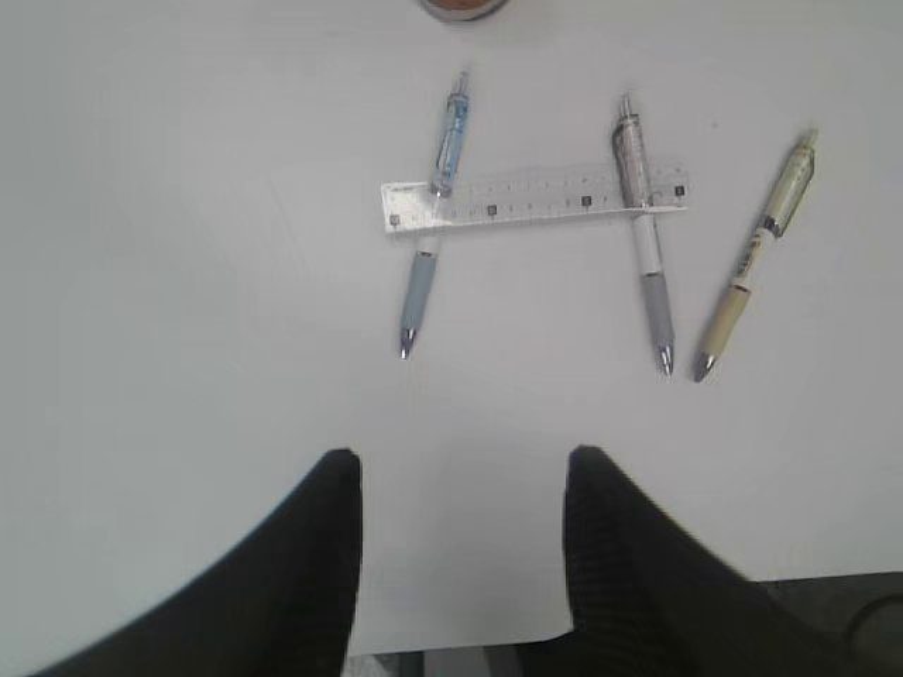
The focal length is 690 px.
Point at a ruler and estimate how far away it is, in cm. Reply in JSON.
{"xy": [582, 191], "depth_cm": 36.5}
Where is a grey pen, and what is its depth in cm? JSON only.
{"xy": [459, 99], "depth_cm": 35.5}
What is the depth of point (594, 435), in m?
0.374
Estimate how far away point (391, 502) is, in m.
0.365
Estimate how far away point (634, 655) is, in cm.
8.3
